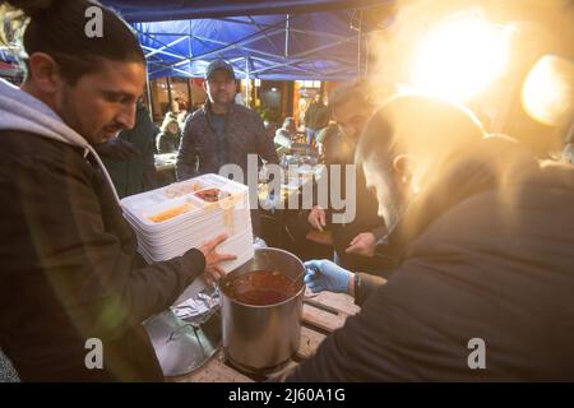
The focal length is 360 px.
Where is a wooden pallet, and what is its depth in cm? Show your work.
Position in the image: (313, 335)
Edges: (170, 381), (353, 302)
Apparent size = sqrt((353 - 170)**2 + (381 - 302)**2) = 199 px
True size ~ 58.4 cm
Depth = focal length * true size / apparent size = 360 * 58.4 / 199 = 105.6 cm
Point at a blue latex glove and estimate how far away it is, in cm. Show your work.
Position in the image: (327, 277)
Edges: (306, 270), (347, 282)
Apparent size = sqrt((347 - 306)**2 + (282 - 270)**2) = 43 px
True size ~ 13.5 cm
Depth = focal length * true size / apparent size = 360 * 13.5 / 43 = 113.0 cm
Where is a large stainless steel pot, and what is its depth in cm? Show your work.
Position in the image: (263, 321)
Edges: (250, 371), (278, 249)
Apparent size = sqrt((278 - 250)**2 + (371 - 249)**2) = 125 px
True size ~ 29.5 cm
Depth = focal length * true size / apparent size = 360 * 29.5 / 125 = 85.0 cm
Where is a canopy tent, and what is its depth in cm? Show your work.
Position in the image: (257, 45)
Edges: (142, 45), (359, 47)
Apparent size = sqrt((359 - 142)**2 + (47 - 45)**2) = 217 px
True size ~ 242.1 cm
Depth = focal length * true size / apparent size = 360 * 242.1 / 217 = 401.6 cm
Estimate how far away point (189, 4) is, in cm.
134.6
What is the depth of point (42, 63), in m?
0.667
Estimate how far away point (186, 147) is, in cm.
218.5
